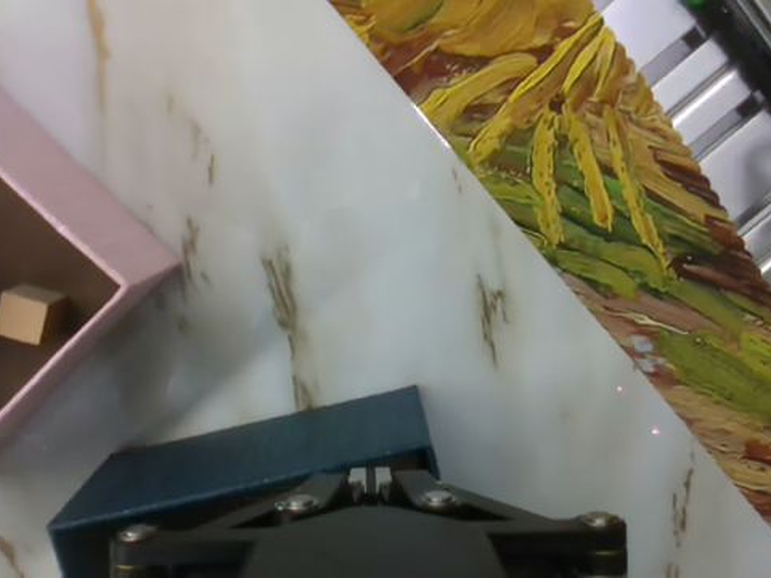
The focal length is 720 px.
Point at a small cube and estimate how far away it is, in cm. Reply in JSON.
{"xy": [32, 305], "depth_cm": 30.3}
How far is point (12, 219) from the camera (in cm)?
31.7
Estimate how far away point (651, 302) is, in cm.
33.3
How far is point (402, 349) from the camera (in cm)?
33.3
